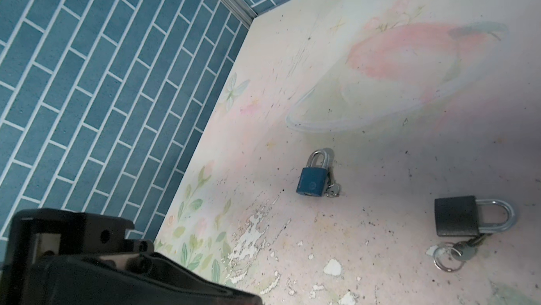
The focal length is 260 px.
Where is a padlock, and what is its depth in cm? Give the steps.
Location: (315, 176)
Edges: (309, 195), (322, 149)
Span in the image = √((322 − 309)² + (195 − 149)²) = 48 px
Real span ≈ 6.8 cm
Depth = focal length × real span ÷ span in the image = 260 × 6.8 ÷ 48 = 36.8 cm
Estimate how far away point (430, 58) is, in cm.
30.5
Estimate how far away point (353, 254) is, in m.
0.289
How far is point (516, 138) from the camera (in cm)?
22.2
